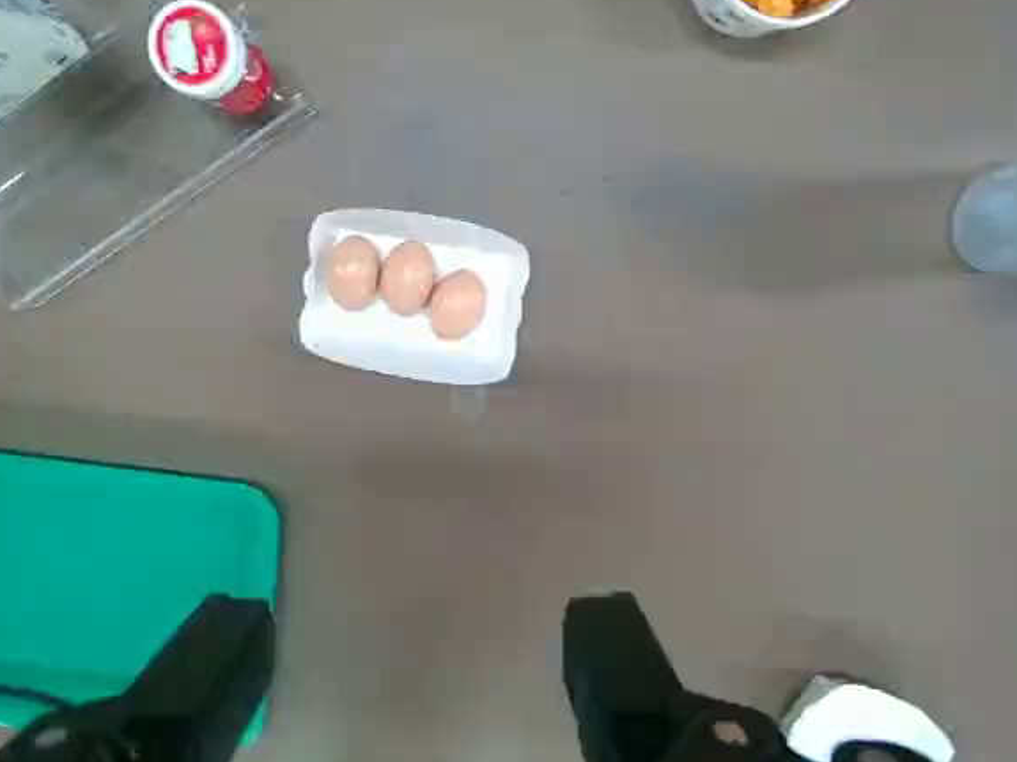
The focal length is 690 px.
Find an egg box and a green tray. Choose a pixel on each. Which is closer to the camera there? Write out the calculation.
Egg box: pixel (372, 339), depth ≈ 55.5 cm
Green tray: pixel (48, 571), depth ≈ 61.6 cm
Depths: 55.5 < 61.6
Closer: egg box
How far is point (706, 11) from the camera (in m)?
0.51
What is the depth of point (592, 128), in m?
0.54
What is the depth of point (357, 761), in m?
0.67
